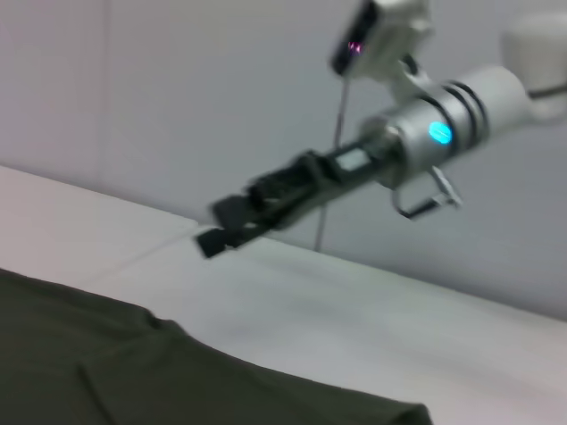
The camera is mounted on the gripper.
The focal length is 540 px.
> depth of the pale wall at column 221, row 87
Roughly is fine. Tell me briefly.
The depth is 0.82 meters.
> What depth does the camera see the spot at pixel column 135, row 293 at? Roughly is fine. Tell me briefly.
0.58 meters.
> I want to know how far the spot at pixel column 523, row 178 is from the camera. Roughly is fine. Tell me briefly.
0.70 meters.
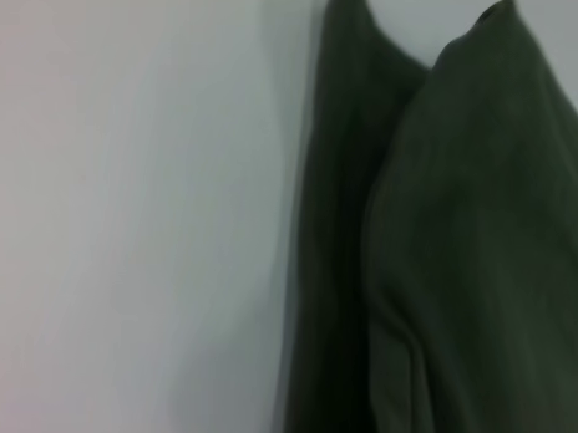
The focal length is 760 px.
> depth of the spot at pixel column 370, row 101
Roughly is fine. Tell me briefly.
The depth is 0.24 meters.
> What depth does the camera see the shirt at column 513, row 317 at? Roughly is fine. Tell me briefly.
0.22 meters.
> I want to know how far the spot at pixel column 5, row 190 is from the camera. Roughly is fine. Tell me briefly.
0.18 meters.
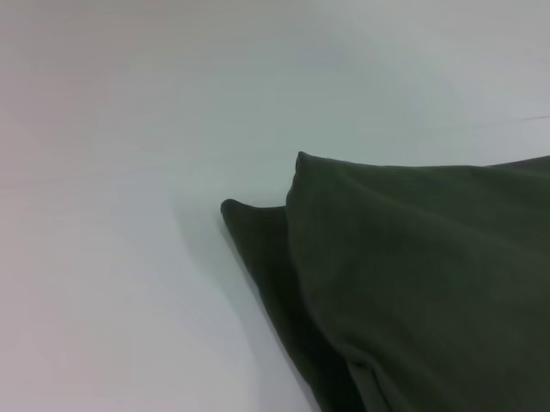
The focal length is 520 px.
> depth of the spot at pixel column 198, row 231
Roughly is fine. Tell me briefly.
The depth is 0.32 meters.
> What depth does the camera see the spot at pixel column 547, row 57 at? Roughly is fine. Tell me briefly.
0.63 meters.
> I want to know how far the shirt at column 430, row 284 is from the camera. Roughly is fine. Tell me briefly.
0.25 meters.
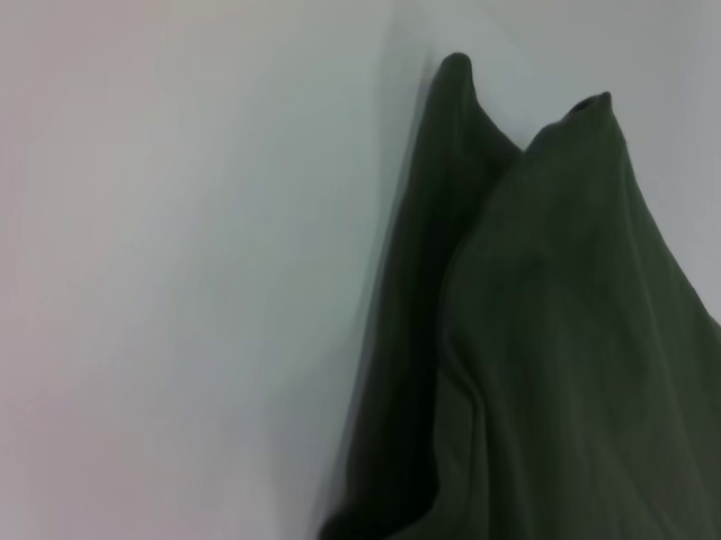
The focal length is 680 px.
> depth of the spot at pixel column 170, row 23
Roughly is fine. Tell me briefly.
The depth is 0.20 meters.
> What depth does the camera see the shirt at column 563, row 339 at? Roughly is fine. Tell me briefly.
0.22 meters.
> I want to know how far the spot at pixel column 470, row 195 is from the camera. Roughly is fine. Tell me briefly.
0.23 meters.
